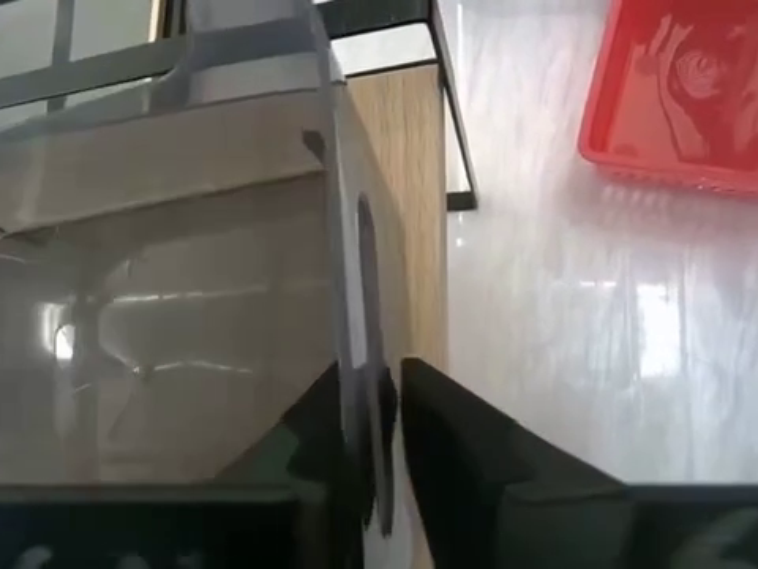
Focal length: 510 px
What's the planar correction from the current tool axis to the red basket located at 709,109? A rough figure will do. Use a full sentence.

In the wrist camera view, aligning the jaws with the red basket located at 709,109 takes a move of 7 inches right and 2 inches up.

